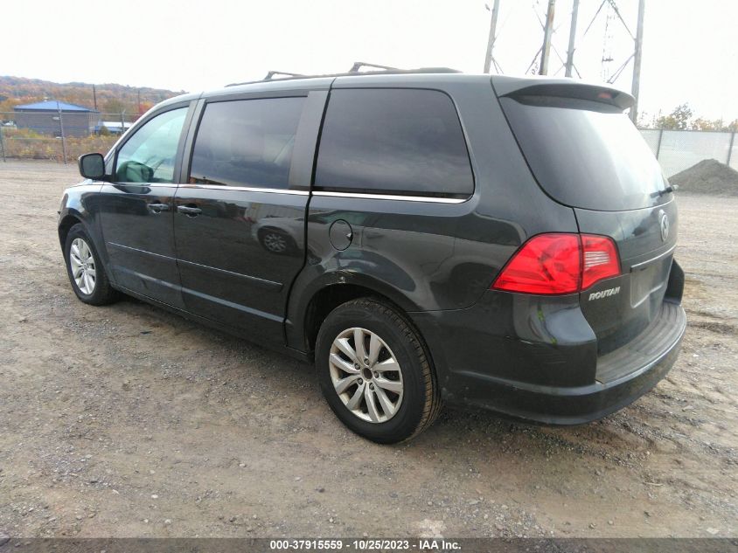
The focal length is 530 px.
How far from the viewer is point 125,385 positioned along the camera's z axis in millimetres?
3482

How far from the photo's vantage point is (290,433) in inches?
118

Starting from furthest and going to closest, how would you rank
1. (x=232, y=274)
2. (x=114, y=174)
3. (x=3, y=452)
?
1. (x=114, y=174)
2. (x=232, y=274)
3. (x=3, y=452)

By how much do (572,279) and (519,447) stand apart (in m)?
1.15

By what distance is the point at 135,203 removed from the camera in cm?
404

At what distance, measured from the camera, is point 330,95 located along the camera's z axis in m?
2.97

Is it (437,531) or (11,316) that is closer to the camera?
(437,531)

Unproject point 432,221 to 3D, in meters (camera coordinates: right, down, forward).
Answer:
(0.29, -0.25, 2.42)

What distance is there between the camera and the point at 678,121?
3767 centimetres

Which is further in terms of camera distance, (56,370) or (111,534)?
(56,370)

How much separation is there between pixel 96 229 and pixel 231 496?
306 cm

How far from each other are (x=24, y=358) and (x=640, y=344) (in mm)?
3975

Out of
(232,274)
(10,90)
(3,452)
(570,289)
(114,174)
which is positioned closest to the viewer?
(570,289)

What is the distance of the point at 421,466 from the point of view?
272 centimetres

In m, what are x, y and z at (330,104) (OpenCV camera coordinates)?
(-0.21, -0.95, 2.95)

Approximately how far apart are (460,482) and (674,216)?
186 cm

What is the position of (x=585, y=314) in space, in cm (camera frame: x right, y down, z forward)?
(92, 16, 226)

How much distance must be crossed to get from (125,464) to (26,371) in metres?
1.47

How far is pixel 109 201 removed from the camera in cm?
434

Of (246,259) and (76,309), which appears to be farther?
(76,309)

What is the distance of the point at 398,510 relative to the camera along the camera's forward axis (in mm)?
2392

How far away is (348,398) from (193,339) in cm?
186

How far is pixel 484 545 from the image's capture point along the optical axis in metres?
2.19
